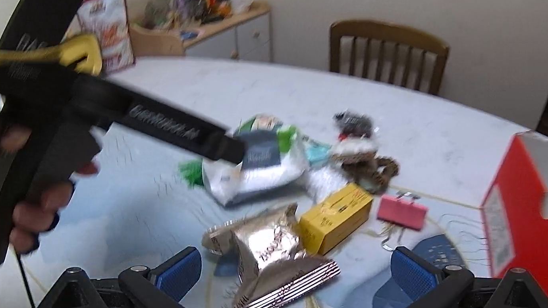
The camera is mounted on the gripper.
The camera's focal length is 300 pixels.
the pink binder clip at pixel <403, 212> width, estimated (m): 0.030
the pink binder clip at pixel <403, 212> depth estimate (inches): 11.3
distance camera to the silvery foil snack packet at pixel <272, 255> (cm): 22.6
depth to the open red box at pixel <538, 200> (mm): 185
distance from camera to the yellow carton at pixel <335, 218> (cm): 26.3
